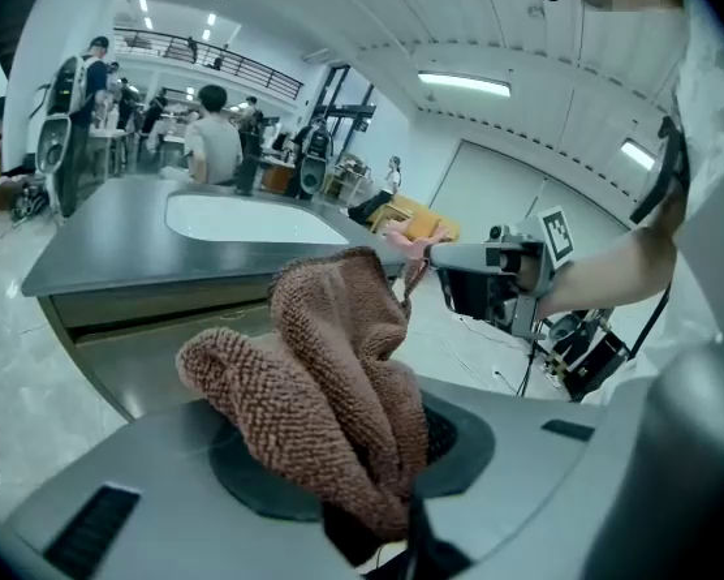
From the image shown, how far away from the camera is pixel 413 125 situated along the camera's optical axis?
3.272 meters

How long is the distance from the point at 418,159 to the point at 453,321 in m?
3.170

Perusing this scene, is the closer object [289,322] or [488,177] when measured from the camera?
[289,322]

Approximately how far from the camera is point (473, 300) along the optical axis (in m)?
0.256

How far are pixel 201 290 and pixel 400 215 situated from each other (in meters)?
3.225

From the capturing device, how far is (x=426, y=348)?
1551 millimetres

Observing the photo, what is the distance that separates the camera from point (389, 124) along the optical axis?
132.80 inches

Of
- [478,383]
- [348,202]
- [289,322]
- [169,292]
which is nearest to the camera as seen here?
[289,322]

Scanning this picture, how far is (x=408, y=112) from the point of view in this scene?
3023 millimetres

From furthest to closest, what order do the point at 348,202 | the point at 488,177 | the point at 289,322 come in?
the point at 348,202, the point at 488,177, the point at 289,322

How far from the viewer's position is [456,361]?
5.068 feet

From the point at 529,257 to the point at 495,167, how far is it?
3.835 metres

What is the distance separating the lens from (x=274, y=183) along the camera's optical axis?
86.19 inches

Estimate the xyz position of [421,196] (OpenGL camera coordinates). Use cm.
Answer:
(117.2, 180.5, -352.7)

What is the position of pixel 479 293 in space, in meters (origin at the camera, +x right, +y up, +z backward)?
(0.159, -0.007, -0.248)

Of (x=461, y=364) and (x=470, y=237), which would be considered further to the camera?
(x=470, y=237)

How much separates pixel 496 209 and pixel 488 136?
1.315 meters

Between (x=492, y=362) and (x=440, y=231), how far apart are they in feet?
6.105

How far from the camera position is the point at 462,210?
317.7 cm

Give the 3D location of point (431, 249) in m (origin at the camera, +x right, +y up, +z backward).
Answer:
(0.078, 0.044, -0.211)

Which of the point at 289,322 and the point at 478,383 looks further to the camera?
the point at 478,383

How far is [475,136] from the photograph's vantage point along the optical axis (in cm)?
266.6

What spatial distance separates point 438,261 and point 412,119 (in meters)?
4.668
